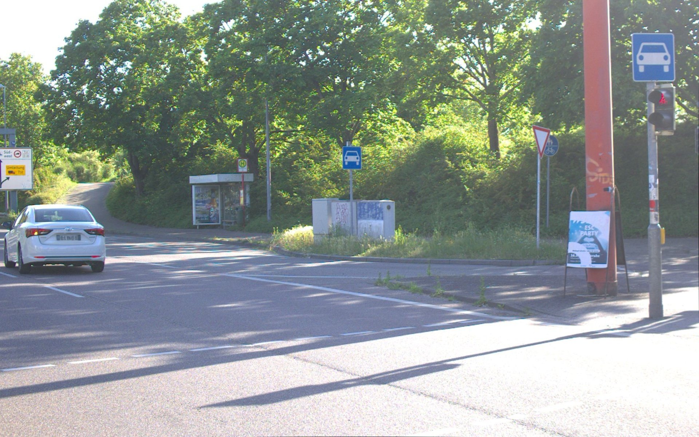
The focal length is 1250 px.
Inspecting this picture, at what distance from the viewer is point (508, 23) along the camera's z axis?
38.2 m

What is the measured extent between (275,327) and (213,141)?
174 ft

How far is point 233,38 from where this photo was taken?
185ft

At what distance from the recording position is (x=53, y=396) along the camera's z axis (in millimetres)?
9623

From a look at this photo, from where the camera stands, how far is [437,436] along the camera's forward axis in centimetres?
789

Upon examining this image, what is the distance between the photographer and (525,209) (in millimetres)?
36388

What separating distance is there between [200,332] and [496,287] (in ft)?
18.4

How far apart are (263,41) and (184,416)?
129 feet

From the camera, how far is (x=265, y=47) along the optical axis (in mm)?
46998

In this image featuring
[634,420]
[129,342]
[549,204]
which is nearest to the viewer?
[634,420]

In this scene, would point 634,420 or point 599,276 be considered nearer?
point 634,420

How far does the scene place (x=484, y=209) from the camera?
37.7 metres

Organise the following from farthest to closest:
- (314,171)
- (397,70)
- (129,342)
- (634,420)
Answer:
(314,171) > (397,70) > (129,342) > (634,420)

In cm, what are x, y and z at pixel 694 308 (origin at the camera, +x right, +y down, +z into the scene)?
(453, 122, 1627)

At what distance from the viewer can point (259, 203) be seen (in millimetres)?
55284

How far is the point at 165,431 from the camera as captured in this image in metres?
8.13

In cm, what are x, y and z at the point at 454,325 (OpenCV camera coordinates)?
(128, 131, 1477)

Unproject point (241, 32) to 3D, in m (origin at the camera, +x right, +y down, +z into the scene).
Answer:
(-4.62, -7.90, 54.53)

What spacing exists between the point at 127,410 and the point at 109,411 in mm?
130

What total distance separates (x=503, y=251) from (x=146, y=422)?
2089 centimetres

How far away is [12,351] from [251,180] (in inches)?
1869

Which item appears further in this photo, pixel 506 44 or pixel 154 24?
pixel 154 24

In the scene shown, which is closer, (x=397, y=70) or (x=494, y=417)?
(x=494, y=417)
